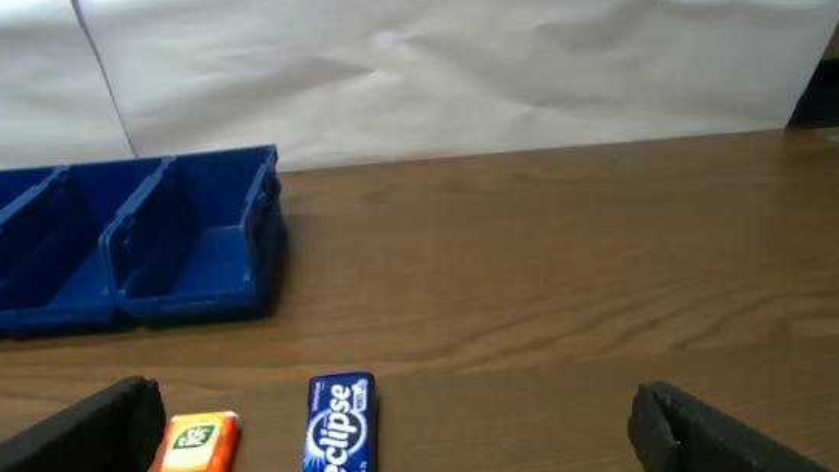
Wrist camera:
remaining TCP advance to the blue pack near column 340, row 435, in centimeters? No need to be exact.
Still 10 cm.
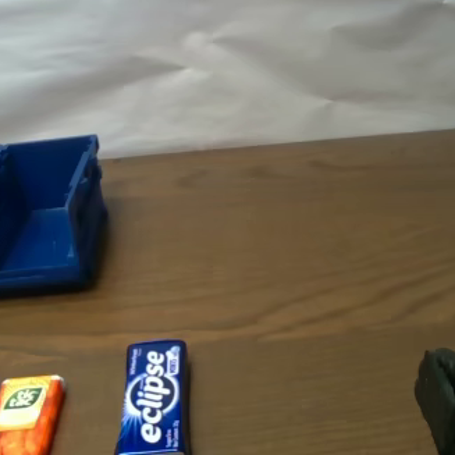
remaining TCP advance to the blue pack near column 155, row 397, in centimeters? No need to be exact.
Still 10 cm.
